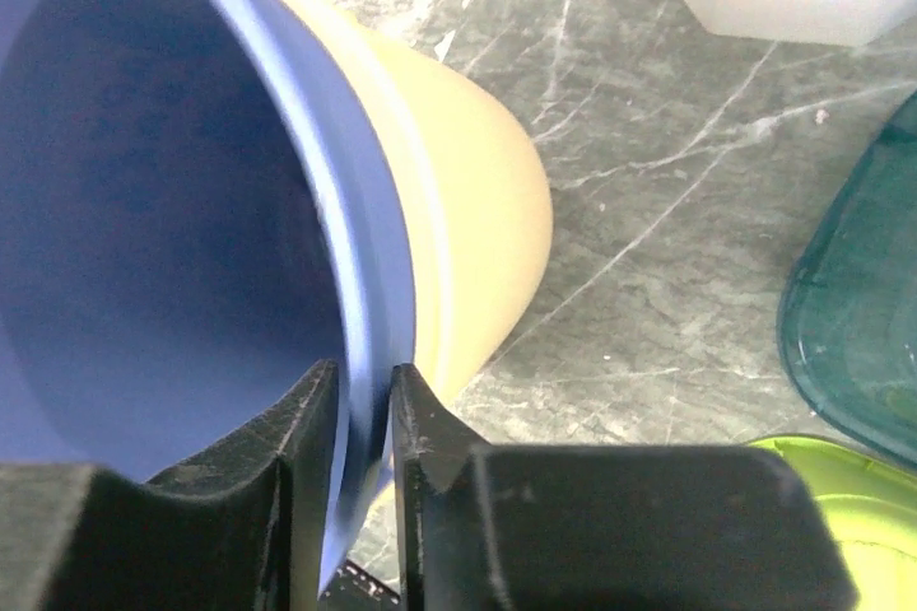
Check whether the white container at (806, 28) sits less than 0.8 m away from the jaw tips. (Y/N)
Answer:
Y
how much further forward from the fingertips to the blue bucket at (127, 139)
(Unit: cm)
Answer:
roughly 15.1 cm
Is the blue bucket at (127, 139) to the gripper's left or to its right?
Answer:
left
